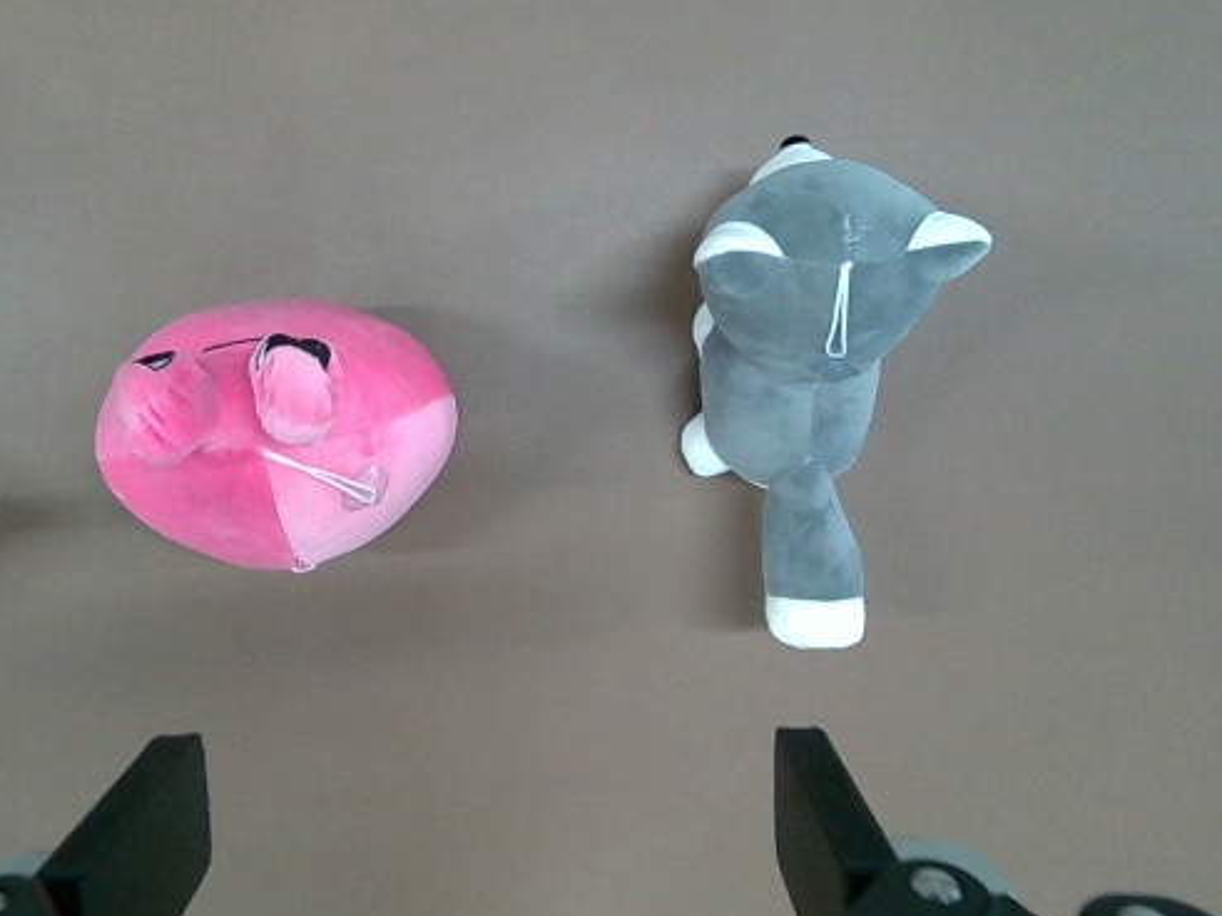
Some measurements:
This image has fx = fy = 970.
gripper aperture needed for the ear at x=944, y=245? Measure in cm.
3.5

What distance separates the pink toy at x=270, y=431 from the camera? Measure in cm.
42.9

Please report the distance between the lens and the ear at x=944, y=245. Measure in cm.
44.8

